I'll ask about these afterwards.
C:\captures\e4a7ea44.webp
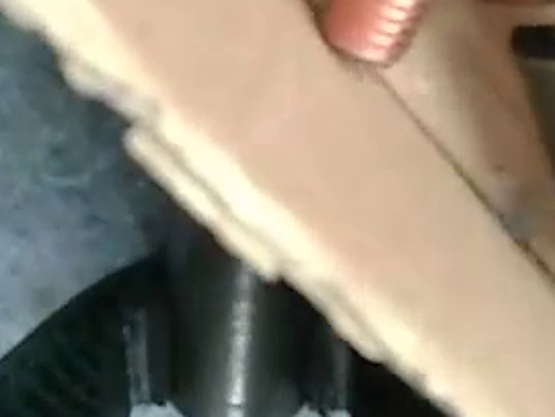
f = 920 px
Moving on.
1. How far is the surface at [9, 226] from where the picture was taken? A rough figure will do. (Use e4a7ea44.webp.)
113 millimetres.
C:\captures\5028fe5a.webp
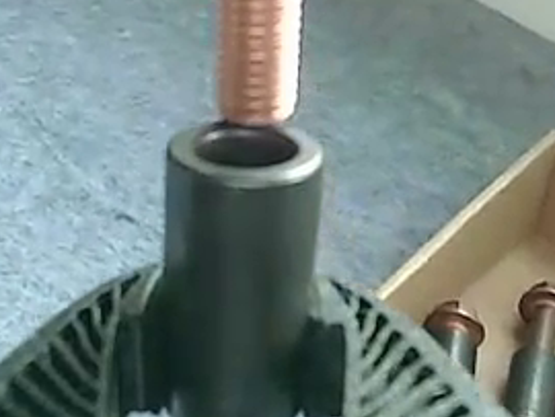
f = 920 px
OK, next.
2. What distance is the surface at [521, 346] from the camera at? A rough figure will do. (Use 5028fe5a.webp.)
345 millimetres.
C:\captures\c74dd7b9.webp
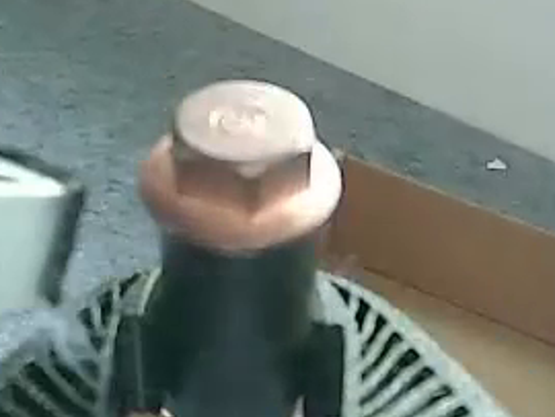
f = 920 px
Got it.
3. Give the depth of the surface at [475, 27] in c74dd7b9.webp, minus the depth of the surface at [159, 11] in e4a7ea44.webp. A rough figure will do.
425 millimetres.
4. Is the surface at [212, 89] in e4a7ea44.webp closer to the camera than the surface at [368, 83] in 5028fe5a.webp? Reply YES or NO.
YES.
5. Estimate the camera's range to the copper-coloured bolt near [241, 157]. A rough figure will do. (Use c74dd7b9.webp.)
93 millimetres.
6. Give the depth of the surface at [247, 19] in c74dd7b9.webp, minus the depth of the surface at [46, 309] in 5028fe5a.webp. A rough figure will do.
249 millimetres.
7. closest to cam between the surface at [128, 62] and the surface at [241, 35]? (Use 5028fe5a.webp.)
The surface at [241, 35].
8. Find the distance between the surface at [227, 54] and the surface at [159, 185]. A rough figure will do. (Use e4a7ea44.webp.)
43 millimetres.
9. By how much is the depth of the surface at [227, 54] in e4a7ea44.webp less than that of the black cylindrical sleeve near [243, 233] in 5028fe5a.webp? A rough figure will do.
31 millimetres.
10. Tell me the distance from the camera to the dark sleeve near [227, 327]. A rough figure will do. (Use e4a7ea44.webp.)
108 millimetres.
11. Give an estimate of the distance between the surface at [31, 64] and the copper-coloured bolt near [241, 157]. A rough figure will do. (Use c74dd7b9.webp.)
439 millimetres.
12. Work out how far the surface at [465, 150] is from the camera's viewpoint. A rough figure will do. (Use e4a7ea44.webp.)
108 millimetres.
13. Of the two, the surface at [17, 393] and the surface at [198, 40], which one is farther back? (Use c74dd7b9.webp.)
The surface at [198, 40].
